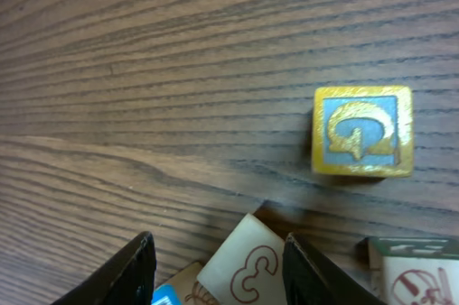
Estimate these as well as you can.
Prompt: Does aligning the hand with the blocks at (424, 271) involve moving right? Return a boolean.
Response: true

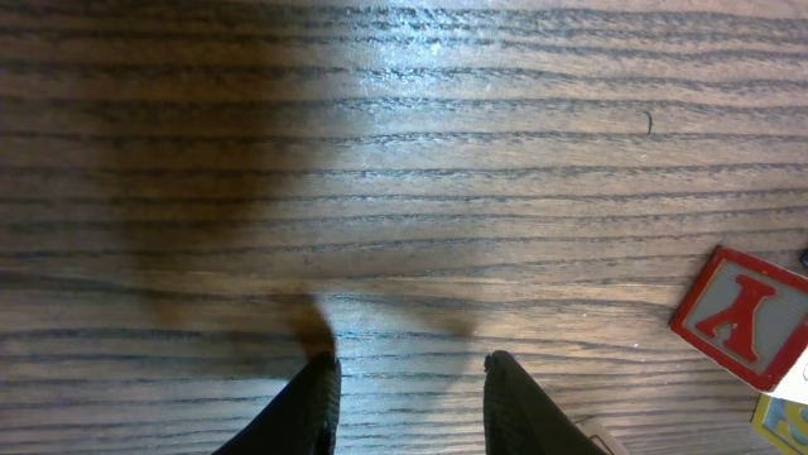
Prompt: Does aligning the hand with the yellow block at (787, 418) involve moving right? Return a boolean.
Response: true

